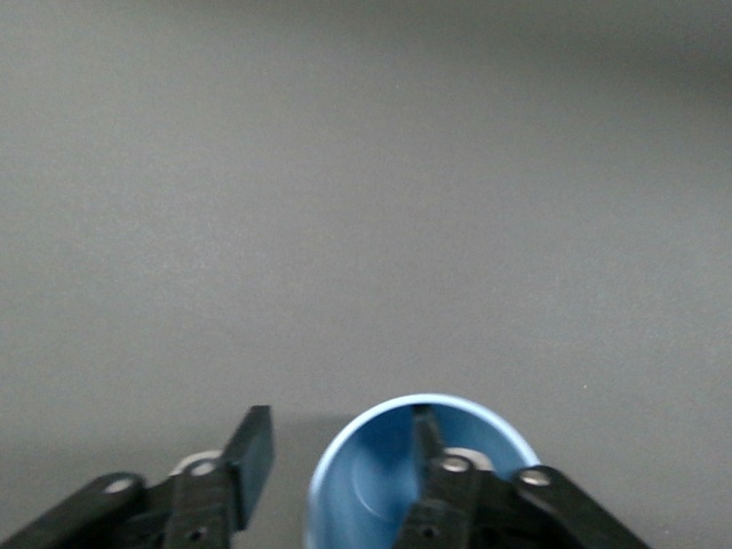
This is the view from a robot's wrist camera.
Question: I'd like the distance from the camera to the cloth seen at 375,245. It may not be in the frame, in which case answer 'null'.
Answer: null

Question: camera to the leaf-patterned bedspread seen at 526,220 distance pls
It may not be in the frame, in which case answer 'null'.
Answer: null

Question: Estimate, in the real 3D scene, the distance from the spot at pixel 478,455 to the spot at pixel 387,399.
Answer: about 128 mm

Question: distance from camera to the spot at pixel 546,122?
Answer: about 288 mm

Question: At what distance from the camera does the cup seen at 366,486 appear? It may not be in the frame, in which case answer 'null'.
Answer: about 199 mm

